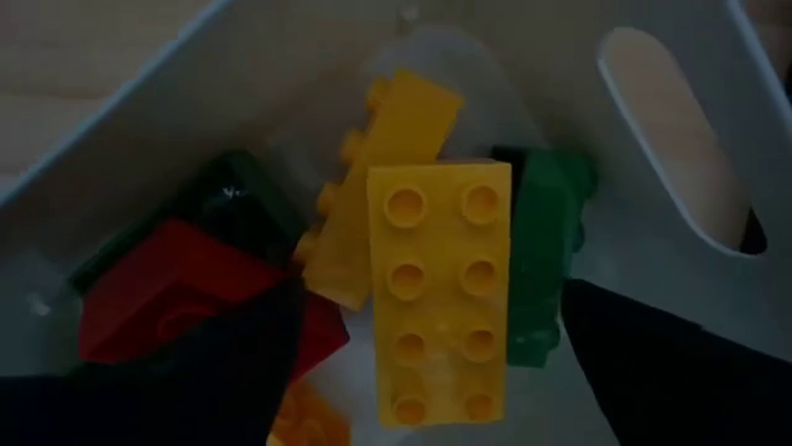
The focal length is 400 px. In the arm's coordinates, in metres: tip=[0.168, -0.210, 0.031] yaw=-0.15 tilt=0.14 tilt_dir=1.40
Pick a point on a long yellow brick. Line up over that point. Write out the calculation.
Long yellow brick: pixel (441, 291)
Going straight down, the gripper lands at: (439, 293)
Offset right in the picture ≈ -0.001 m
Offset up in the picture ≈ 0.007 m
Picture right, in the arm's axes = (cos(yaw), sin(yaw)) = (cos(-0.15), sin(-0.15)) = (0.989, -0.149)
Picture up, in the arm's axes = (-sin(yaw), cos(yaw)) = (0.149, 0.989)
Move = offset right × picture right + offset up × picture up = -0.001 × (0.989, -0.149) + 0.007 × (0.149, 0.989) = (0.000, 0.007) m
Goal = tip + move = (0.168, -0.210) + (0.000, 0.007) = (0.168, -0.203) m
Distance to move = √(0.000² + 0.007²) = 0.007 m
Lined up before moving (within 0.02 m)? 0.007 < 0.02, so yes
